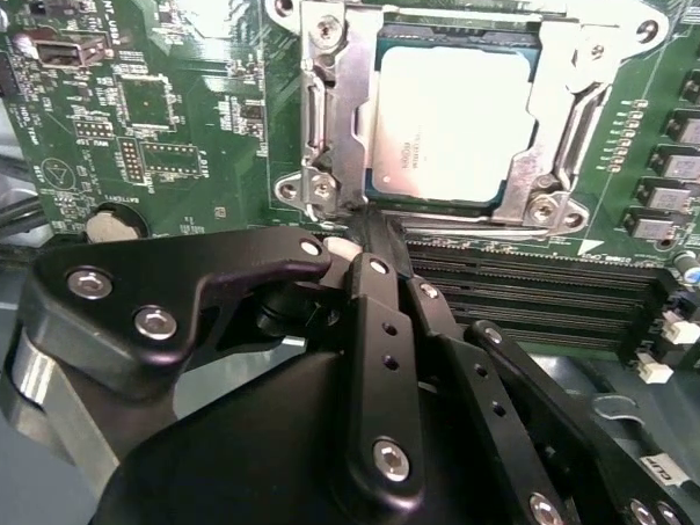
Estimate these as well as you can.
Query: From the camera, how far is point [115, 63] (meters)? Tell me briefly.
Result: It's about 0.139 m away.
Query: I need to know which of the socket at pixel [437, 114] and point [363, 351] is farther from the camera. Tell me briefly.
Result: Farther: the socket at pixel [437, 114]
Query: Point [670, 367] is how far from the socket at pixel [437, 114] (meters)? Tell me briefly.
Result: About 0.126 m.
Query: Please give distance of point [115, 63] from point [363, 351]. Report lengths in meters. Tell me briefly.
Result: My estimate is 0.122 m.
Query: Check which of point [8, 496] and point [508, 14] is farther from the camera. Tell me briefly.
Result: Point [8, 496], I'd say.
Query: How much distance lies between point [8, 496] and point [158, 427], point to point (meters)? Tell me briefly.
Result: It's about 0.130 m.
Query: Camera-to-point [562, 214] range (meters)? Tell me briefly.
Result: That's 0.149 m.
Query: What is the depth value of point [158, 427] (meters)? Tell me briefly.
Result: 0.066 m or so.
